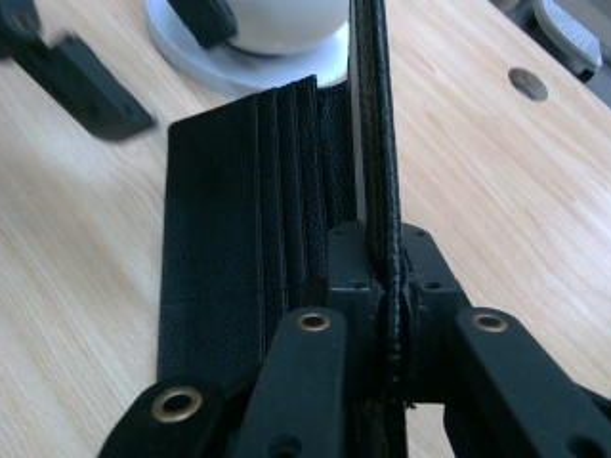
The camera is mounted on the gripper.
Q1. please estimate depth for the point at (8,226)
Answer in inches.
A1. 8.8 in

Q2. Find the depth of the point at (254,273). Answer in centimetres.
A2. 17.6 cm

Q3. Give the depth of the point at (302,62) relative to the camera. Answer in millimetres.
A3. 323 mm

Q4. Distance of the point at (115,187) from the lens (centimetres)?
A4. 24.8 cm

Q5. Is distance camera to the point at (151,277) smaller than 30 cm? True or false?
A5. True

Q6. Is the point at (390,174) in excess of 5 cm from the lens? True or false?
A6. True

